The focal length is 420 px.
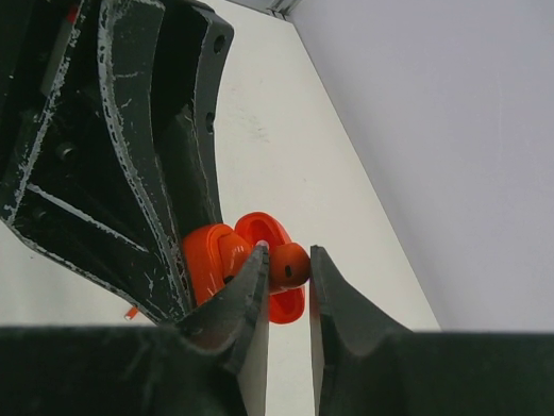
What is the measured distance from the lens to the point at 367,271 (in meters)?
0.62

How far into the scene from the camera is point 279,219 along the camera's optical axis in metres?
0.55

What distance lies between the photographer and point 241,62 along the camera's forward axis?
0.65 m

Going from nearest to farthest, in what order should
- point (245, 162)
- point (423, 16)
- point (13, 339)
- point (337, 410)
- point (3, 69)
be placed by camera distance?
point (13, 339) → point (337, 410) → point (3, 69) → point (245, 162) → point (423, 16)

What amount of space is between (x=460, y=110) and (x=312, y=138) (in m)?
0.24

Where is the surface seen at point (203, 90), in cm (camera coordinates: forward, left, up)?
(17.0, 3.0, 4.8)

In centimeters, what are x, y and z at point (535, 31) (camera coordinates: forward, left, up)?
(56.1, -36.4, 24.9)

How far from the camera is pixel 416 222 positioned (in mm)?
710

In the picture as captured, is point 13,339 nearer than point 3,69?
Yes

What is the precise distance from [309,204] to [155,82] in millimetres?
447

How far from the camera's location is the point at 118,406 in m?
0.03

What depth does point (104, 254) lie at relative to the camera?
164 mm

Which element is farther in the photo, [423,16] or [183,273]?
[423,16]

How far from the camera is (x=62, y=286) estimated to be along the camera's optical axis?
0.34 meters

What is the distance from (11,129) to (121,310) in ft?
0.82

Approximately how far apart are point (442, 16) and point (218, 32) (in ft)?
2.00

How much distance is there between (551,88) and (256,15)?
49.6 centimetres

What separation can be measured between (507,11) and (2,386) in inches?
28.42

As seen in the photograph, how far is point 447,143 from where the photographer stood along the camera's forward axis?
0.66 meters

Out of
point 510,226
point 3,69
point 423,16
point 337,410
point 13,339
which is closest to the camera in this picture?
point 13,339

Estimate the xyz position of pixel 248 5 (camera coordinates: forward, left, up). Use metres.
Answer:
(0.837, 0.058, 0.410)

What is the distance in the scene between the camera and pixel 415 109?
0.69m

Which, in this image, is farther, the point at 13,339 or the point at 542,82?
the point at 542,82
